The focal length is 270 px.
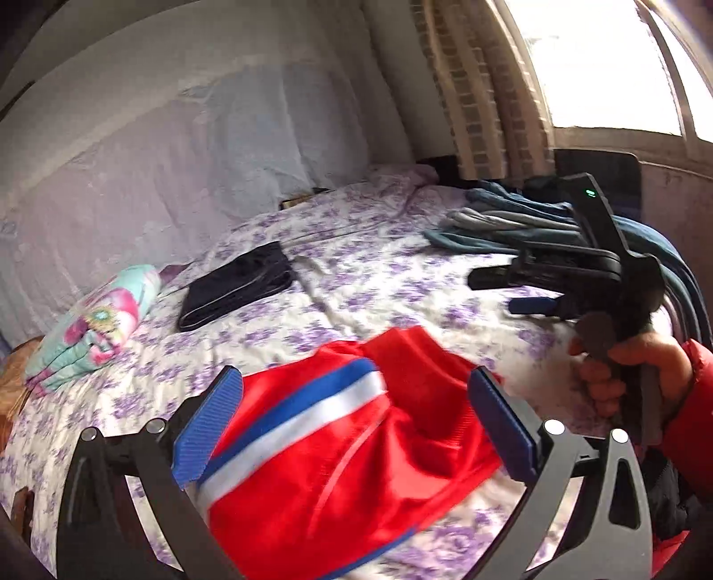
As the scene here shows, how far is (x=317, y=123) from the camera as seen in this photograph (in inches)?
30.86

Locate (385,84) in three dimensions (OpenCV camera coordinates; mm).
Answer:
(123, -833, 859)

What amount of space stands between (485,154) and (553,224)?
0.367 meters

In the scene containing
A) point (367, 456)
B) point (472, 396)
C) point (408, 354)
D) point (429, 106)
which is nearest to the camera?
point (472, 396)

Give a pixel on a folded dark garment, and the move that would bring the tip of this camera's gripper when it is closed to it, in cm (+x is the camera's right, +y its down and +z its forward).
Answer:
(236, 285), offset (-23.2, -5.0, 37.8)

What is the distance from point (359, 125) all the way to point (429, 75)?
33.3cm

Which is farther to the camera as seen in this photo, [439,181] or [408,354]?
[439,181]

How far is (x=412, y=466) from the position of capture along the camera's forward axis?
136 millimetres

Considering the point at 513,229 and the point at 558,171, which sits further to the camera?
the point at 558,171

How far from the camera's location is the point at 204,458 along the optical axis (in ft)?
0.226

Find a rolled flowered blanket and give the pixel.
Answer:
[94, 325]

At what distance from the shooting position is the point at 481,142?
1.991 ft

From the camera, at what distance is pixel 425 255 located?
1.633 feet

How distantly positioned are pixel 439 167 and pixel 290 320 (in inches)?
31.36

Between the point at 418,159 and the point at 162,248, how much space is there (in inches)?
39.08

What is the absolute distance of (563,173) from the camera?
0.550 meters

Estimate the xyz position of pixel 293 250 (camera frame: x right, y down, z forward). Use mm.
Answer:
(-159, -111, 703)

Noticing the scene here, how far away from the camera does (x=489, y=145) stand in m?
0.599

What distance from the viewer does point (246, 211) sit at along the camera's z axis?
78.6 cm
